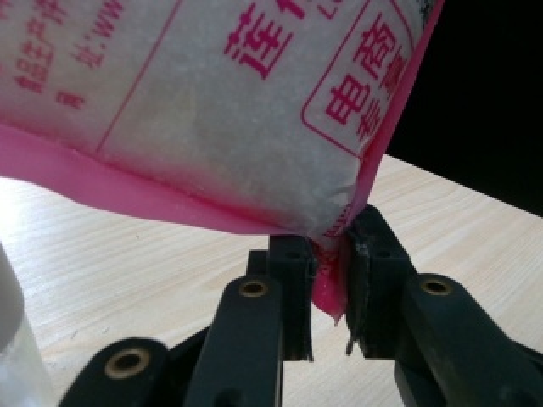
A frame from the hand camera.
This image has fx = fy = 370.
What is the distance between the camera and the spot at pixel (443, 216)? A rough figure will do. around 29 cm
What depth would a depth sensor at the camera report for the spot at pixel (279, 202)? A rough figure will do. around 8 cm
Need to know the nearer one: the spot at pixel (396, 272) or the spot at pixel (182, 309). the spot at pixel (396, 272)
